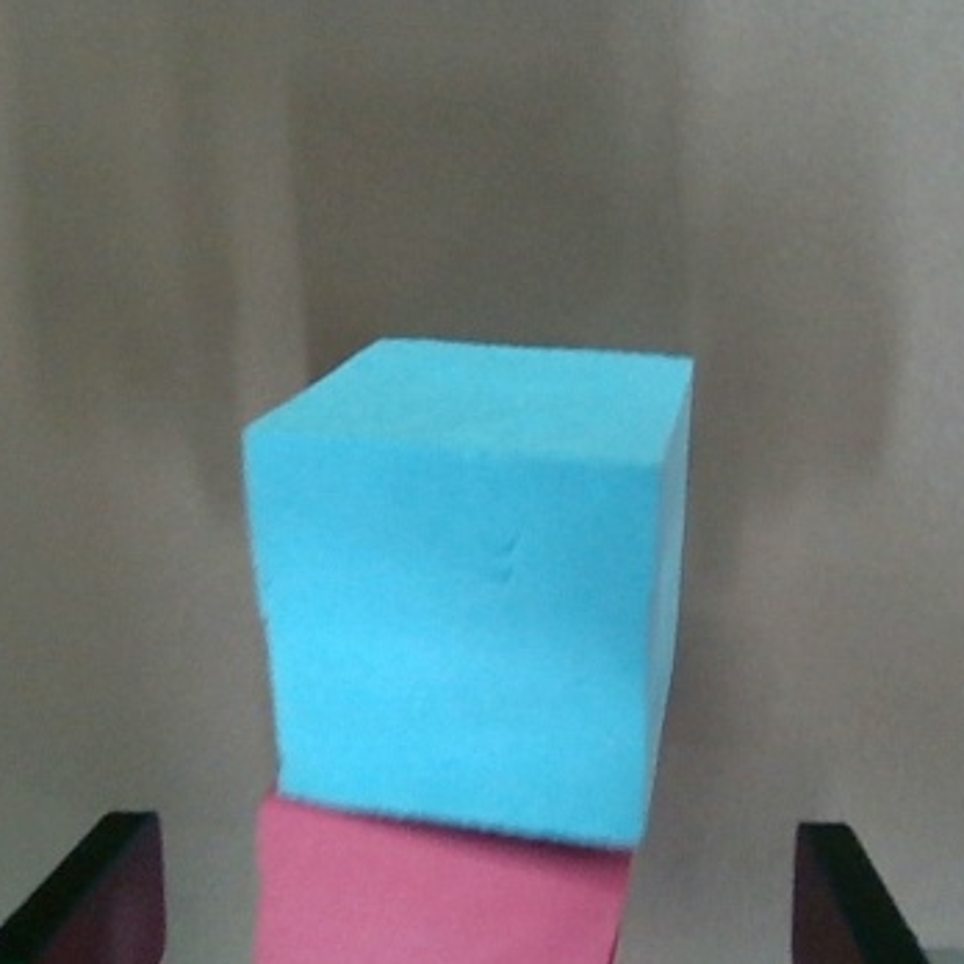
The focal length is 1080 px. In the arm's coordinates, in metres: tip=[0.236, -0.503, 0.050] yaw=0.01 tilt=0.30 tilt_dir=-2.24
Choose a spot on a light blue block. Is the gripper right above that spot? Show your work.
Light blue block: at (463, 502)
Where the gripper would land: (481, 877)
Gap right in the picture ≈ 0.003 m
Gap up in the picture ≈ 0.064 m
Picture right, in the arm's axes = (cos(yaw), sin(yaw)) = (cos(0.01), sin(0.01)) = (1.000, 0.010)
Picture up, in the arm's axes = (-sin(yaw), cos(yaw)) = (-0.010, 1.000)
Move = gap right · picture right + gap up · picture up = 0.003 · (1.000, 0.010) + 0.064 · (-0.010, 1.000) = (0.002, 0.064) m
Goal = tip + move = (0.236, -0.503) + (0.002, 0.064) = (0.238, -0.439) m
Length of the move = √(0.002² + 0.064²) = 0.064 m
Lined up (within 0.02 m)? 0.064 ≥ 0.02, so no
